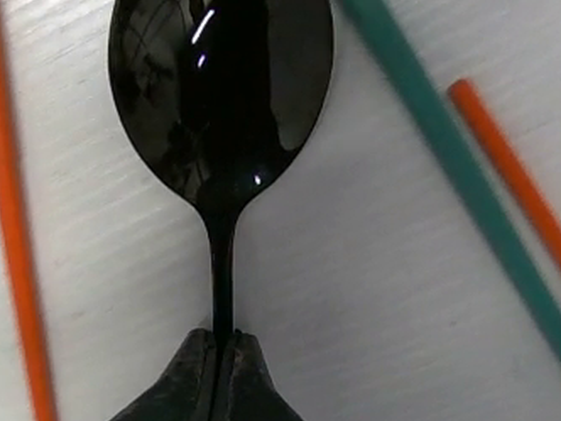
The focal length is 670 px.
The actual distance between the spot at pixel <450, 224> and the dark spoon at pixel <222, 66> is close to fifty-eight millimetres.
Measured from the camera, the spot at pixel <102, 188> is one hundred thirty-six millimetres away.
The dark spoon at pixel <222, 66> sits one hundred eighteen millimetres from the camera.
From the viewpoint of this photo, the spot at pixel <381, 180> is one hundred thirty-eight millimetres away.
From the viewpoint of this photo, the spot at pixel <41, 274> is one hundred forty-one millimetres away.
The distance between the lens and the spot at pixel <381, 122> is one hundred thirty-four millimetres.
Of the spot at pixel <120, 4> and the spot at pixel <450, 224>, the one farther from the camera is the spot at pixel <450, 224>.
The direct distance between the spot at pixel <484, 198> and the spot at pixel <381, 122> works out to twenty-six millimetres.
